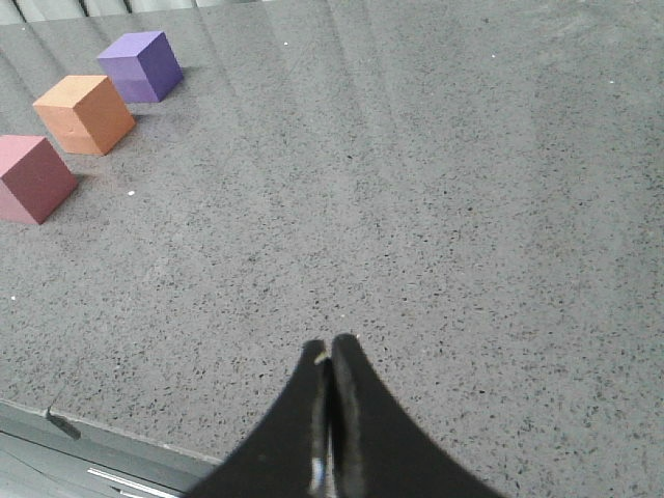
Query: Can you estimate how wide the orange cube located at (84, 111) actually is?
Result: 81 mm
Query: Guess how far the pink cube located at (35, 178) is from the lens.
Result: 476 mm
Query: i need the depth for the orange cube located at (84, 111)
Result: 520 mm
